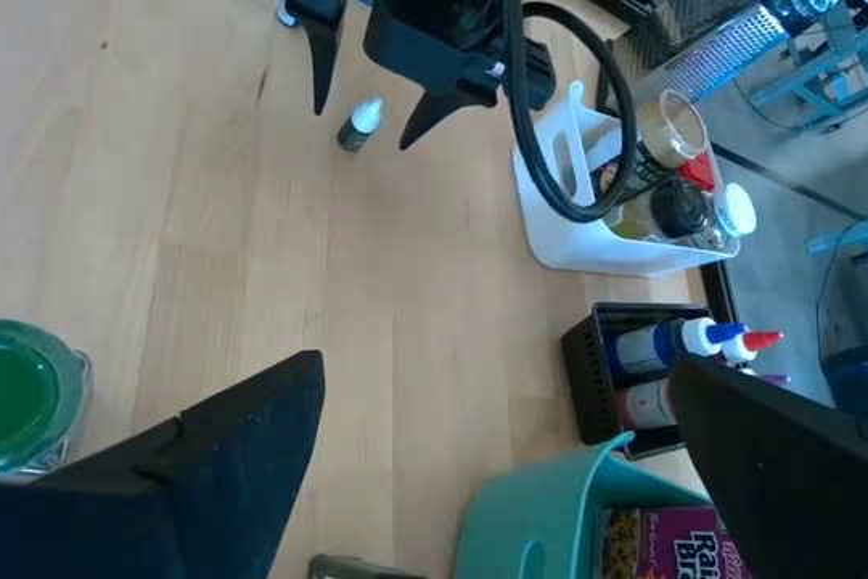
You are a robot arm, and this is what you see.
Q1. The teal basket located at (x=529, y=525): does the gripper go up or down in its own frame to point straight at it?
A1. down

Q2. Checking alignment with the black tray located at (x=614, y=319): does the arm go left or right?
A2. right

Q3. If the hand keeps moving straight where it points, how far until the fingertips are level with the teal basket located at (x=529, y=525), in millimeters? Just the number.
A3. 108

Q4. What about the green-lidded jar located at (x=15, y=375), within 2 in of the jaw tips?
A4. No

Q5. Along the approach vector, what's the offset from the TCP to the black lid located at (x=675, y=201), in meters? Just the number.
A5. 0.291

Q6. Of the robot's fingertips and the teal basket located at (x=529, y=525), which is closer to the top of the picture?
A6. The robot's fingertips

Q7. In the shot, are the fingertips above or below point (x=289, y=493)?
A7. Above

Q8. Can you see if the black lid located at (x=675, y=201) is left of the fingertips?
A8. No

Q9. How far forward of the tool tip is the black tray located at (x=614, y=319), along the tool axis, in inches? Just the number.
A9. 11.2

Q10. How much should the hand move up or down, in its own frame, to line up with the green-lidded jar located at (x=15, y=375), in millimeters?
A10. down 21

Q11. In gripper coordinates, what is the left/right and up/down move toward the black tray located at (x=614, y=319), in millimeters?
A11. right 117, then down 115

